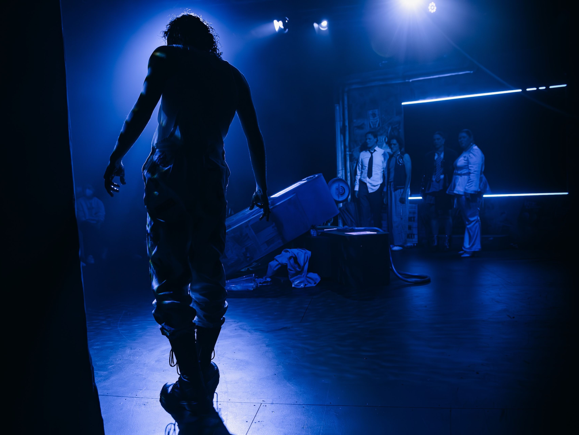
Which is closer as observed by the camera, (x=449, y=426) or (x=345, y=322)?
(x=449, y=426)

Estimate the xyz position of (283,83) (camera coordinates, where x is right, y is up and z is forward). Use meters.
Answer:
(-0.12, 2.78, 7.81)

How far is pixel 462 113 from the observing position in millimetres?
7065

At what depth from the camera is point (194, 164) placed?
4.85 ft

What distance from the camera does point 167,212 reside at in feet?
4.75

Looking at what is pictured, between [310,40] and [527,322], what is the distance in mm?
6831

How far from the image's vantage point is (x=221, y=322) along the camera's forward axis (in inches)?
64.3

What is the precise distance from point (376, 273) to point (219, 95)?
287cm

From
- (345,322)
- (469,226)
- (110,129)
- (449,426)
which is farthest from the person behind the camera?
(110,129)

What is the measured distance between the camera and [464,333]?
2389mm

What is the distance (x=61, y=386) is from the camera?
815 millimetres

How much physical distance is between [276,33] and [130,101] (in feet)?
10.1

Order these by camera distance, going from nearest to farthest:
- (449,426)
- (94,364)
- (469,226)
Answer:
(449,426), (94,364), (469,226)

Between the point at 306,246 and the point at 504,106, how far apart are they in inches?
191

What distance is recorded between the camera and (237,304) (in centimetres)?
351

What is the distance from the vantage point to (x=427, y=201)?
23.0 feet

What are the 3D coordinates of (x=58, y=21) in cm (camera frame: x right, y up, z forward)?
(-51, 43, 83)

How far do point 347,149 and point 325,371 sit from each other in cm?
650

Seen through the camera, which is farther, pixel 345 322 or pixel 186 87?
pixel 345 322

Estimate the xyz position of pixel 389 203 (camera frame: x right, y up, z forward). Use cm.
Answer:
(201, 27, 749)

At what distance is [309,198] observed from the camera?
15.7 feet

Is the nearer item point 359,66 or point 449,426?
point 449,426

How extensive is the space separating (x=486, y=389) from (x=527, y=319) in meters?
1.27
